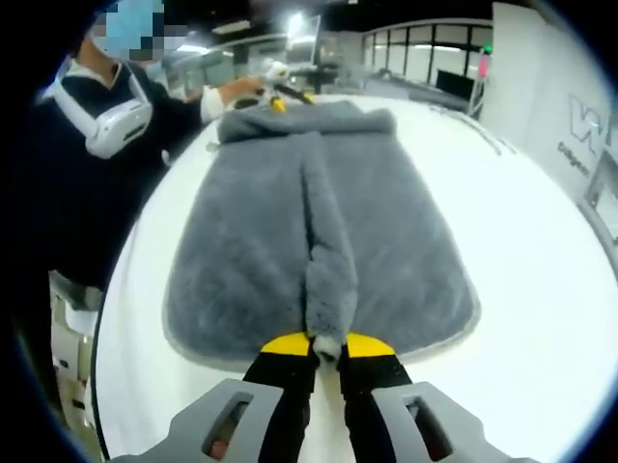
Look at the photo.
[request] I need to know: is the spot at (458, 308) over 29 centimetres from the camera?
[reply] No
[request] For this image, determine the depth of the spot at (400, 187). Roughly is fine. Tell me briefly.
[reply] About 22 centimetres from the camera.
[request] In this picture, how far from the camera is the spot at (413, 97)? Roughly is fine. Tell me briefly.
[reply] Its depth is about 172 centimetres.
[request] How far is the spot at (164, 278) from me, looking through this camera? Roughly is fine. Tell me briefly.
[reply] About 14 centimetres from the camera.
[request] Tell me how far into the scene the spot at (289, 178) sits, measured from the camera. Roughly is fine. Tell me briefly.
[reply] About 22 centimetres from the camera.
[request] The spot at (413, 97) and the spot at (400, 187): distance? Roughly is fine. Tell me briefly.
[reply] That's roughly 235 centimetres.
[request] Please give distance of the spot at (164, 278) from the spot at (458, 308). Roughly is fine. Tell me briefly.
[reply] roughly 24 centimetres
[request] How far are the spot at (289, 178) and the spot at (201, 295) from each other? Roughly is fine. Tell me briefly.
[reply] 15 centimetres or so.
